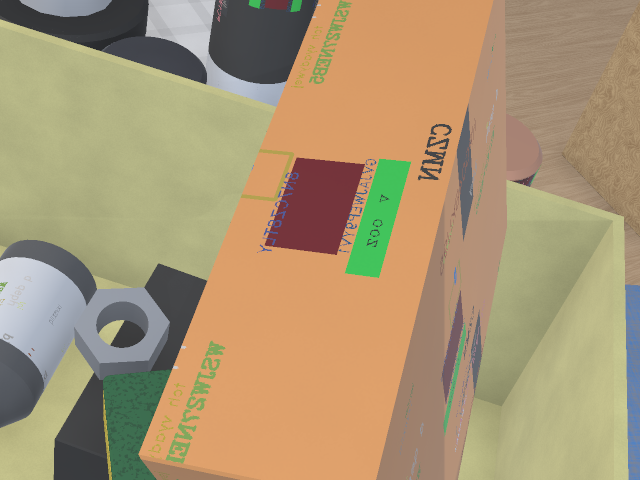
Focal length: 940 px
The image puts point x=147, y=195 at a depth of 541 mm.
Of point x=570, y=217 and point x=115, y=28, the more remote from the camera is point x=115, y=28.
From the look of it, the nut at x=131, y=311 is 457 mm from the camera.
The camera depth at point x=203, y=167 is 517 mm.
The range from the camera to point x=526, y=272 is 515 mm.
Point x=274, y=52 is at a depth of 700 mm.
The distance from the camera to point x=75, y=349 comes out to 557 mm.
